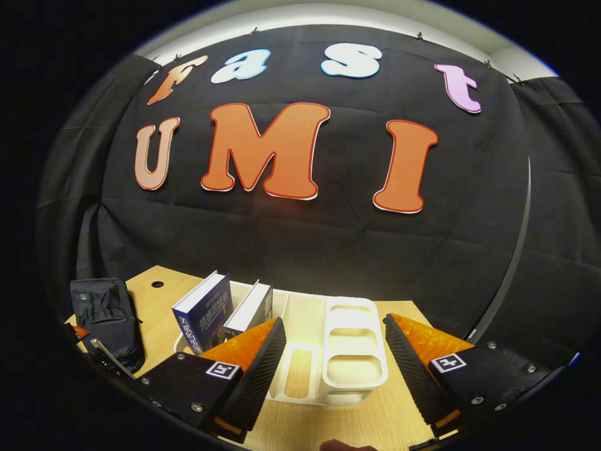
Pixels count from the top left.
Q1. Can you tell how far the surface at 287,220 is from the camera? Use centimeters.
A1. 58 cm

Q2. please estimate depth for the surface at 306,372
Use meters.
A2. 0.34 m

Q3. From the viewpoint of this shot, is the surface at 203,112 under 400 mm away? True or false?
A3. False

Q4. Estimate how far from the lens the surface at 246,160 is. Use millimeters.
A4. 530 mm

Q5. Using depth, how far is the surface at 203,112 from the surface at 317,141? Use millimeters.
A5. 405 mm

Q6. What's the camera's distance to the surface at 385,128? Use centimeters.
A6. 46 cm

